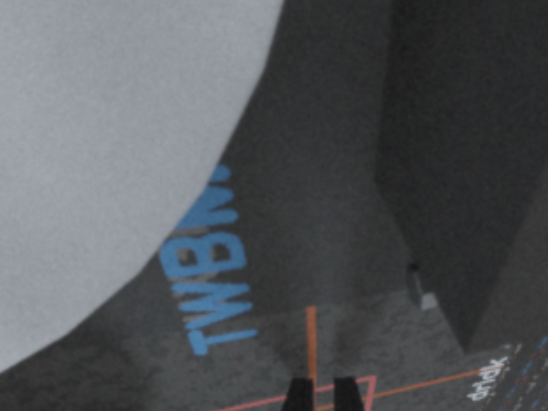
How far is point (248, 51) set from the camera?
0.147ft

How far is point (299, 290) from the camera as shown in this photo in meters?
0.094

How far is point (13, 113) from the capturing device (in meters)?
0.052

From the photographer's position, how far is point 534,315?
0.145 feet
